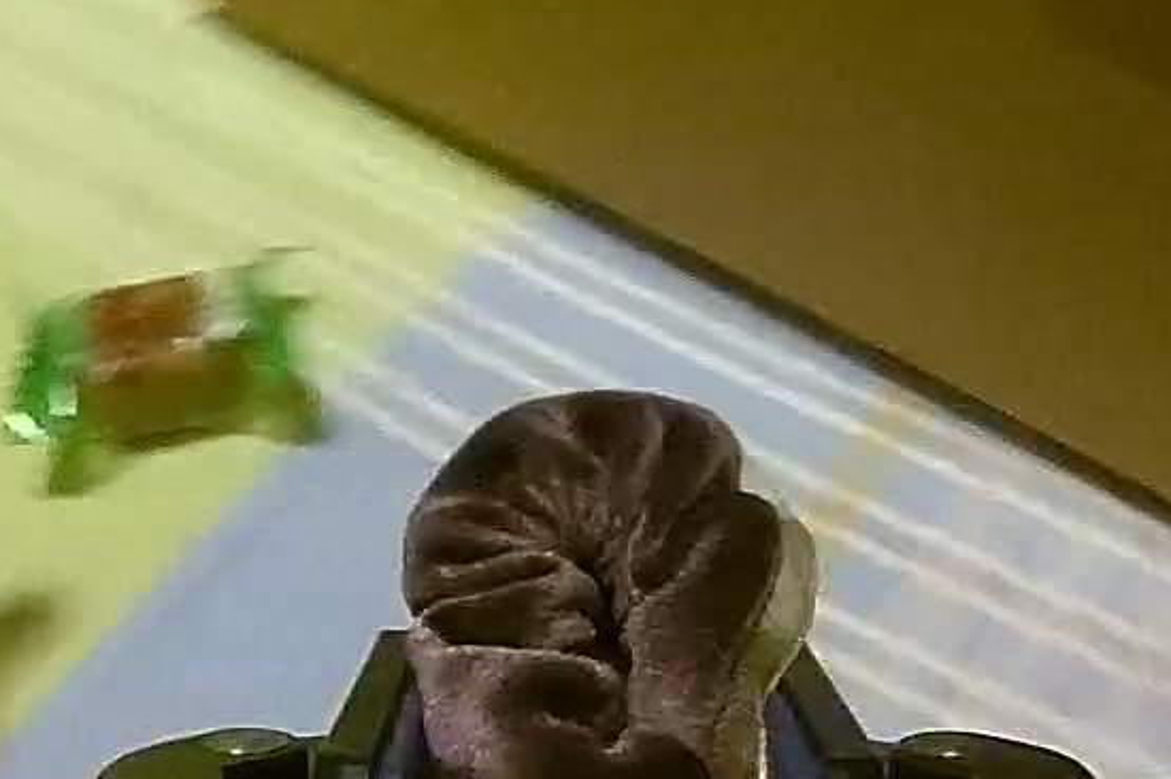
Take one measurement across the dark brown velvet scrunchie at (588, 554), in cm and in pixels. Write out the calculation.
Real span ≈ 3.0 cm
Edges: (403, 574), (747, 630)
Apparent span = √((747 − 403)² + (630 − 574)²) = 349 px
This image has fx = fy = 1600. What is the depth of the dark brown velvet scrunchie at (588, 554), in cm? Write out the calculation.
Depth = focal length × real span ÷ apparent span = 1600 × 3.0 ÷ 349 = 13.8 cm
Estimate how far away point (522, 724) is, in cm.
11.9
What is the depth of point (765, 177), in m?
0.209
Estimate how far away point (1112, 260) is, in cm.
17.8
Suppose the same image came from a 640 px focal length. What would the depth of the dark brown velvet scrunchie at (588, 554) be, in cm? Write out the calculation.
Depth = focal length × real span ÷ apparent span = 640 × 3.0 ÷ 349 = 5.5 cm
